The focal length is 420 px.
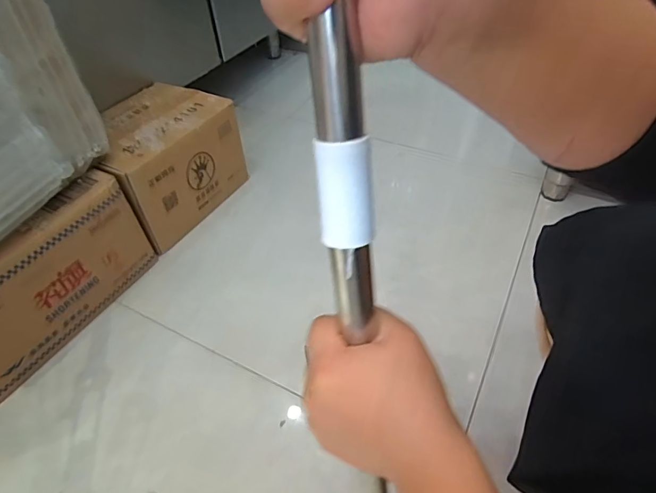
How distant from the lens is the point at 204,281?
0.869 metres

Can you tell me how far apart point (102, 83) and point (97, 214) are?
0.445 metres

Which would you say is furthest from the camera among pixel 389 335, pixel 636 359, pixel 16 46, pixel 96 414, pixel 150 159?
pixel 150 159

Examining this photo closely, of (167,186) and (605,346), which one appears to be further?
(167,186)

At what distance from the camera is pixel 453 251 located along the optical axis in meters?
0.929

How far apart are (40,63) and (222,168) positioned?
435 millimetres

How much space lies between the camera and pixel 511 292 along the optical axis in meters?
0.880

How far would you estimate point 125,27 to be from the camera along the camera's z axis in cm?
100.7

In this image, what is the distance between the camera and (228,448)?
67.1 centimetres

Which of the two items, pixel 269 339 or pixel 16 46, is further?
pixel 269 339

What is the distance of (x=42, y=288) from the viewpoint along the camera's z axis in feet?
2.362

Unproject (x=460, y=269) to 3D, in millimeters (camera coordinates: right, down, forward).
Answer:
(285, 49, 906)

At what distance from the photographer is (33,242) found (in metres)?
0.691

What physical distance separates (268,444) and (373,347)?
0.526 m

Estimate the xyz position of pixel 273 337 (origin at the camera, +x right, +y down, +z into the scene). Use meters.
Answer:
(-0.102, 0.170, 0.791)

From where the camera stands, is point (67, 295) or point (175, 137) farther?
point (175, 137)

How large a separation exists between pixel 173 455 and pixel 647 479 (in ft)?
2.013

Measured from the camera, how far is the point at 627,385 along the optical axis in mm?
369

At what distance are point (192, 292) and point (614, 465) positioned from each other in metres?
0.729

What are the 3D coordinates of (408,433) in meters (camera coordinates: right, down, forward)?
(0.041, 0.095, 0.214)

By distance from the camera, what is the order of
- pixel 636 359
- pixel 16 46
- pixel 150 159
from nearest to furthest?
1. pixel 636 359
2. pixel 16 46
3. pixel 150 159

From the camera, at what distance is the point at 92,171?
0.805 meters

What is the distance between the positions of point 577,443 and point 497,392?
38.0 centimetres
